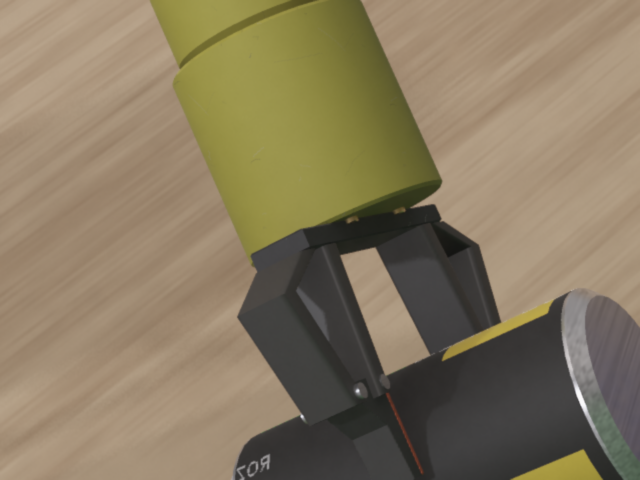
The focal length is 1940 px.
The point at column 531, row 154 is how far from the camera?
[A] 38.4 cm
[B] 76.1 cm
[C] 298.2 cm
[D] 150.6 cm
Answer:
B
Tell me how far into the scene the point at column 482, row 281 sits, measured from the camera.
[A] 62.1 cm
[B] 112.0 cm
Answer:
A
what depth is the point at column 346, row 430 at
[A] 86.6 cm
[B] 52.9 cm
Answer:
B
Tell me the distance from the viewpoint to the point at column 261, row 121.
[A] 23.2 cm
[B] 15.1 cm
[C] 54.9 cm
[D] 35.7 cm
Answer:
C
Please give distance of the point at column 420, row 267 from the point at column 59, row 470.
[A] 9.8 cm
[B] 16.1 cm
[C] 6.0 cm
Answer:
B
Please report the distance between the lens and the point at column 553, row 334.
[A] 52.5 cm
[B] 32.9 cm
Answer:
A
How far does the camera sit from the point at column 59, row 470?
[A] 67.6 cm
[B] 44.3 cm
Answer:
A
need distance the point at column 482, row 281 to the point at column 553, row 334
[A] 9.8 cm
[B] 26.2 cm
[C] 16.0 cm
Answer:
A
